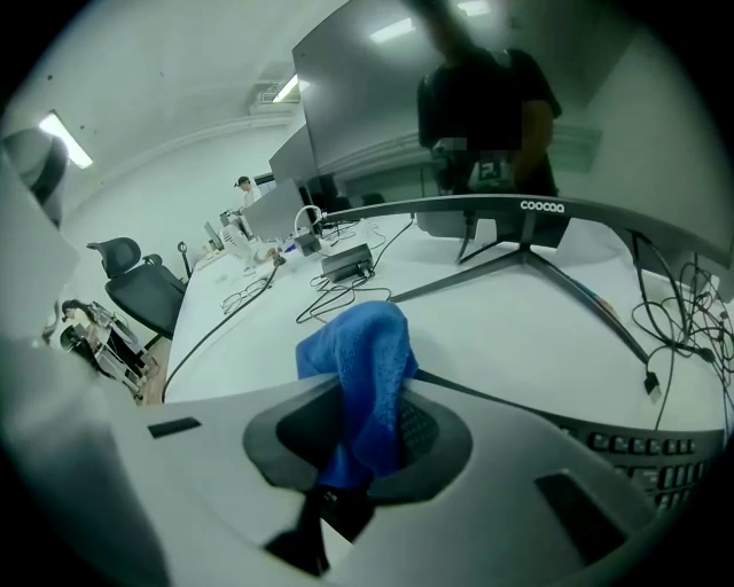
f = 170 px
Looking at this photo, is the point at (460, 325) or the point at (420, 304) farther from where the picture was taken?
=> point at (420, 304)
When you look at this photo, can you tell me which of the two, the point at (413, 139) or the point at (461, 241), is positioned farther away from the camera that took it?
=> point at (461, 241)
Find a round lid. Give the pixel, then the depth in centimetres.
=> not found
